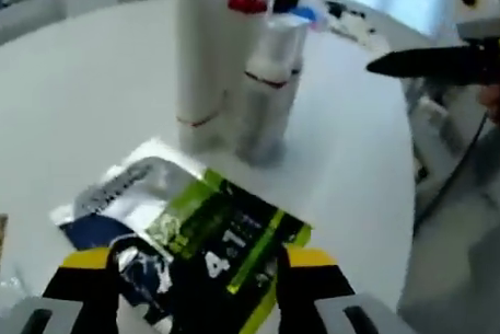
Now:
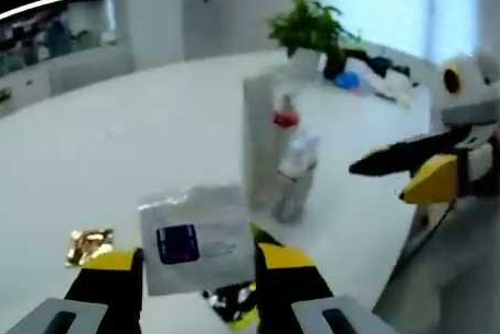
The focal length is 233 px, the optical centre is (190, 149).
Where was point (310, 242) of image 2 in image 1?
[298, 191]
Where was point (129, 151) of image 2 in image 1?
[38, 96]
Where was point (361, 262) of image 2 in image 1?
[376, 216]
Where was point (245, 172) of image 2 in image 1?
[187, 88]
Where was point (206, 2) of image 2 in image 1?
out of view
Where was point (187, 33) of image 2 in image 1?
out of view
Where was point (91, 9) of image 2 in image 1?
out of view
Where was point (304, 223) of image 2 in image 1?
[287, 165]
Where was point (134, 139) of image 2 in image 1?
[45, 82]
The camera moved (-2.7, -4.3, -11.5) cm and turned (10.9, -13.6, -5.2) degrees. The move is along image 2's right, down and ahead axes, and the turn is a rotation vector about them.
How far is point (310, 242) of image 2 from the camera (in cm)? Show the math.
In image 1: (298, 191)
Lens distortion: too large to triangulate
Depth ≈ 25.5 cm
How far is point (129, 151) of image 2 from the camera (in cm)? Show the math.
In image 1: (38, 96)
Lens distortion: too large to triangulate
Depth ≈ 47.2 cm
